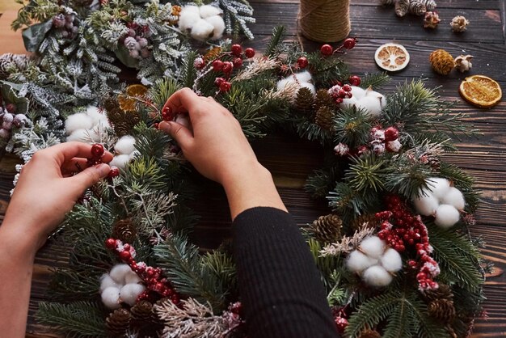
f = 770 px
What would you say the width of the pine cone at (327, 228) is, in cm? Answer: 3.2
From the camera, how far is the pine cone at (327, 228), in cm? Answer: 91.2
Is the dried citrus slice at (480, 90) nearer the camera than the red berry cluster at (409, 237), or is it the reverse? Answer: red berry cluster
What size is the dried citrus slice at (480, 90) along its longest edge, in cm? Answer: 6.3
